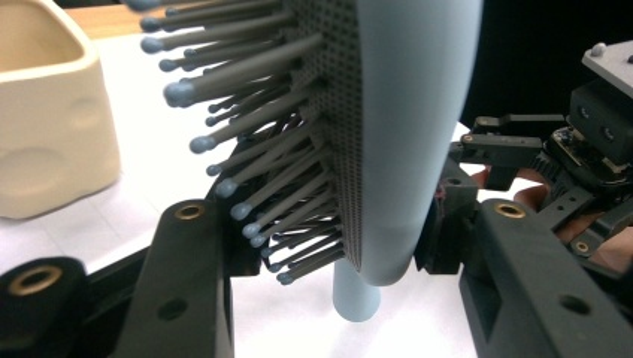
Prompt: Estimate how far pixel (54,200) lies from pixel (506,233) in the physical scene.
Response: 10.1 inches

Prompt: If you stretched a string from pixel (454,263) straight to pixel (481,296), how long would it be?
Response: 0.7 inches

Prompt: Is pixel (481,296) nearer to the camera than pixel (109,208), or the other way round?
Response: pixel (481,296)

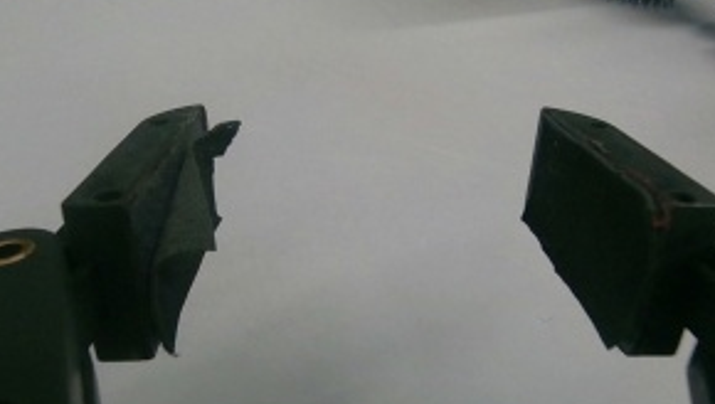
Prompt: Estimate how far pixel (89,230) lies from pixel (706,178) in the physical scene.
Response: 9.0 inches

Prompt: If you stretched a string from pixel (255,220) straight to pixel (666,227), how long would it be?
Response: 4.8 inches

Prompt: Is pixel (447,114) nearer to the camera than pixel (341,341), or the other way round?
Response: pixel (341,341)

